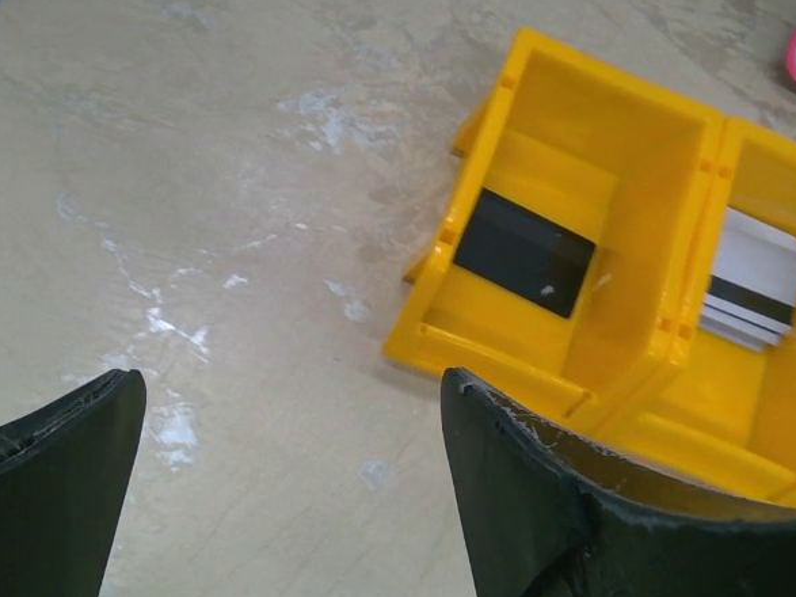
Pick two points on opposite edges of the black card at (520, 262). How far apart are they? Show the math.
Real size ≈ 5.2 cm
Endpoints: (507, 289), (543, 217)
Apparent size = √((543 − 507)² + (289 − 217)²) = 80 px
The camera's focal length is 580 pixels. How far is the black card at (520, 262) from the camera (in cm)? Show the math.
Distance = focal length × real size / apparent size = 580 × 5.2 / 80 = 37.7 cm
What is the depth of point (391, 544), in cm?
31.7
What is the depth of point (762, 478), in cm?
30.2
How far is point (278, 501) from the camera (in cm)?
31.6
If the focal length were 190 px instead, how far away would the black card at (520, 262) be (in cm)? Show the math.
Distance = focal length × real size / apparent size = 190 × 5.2 / 80 = 12.3 cm
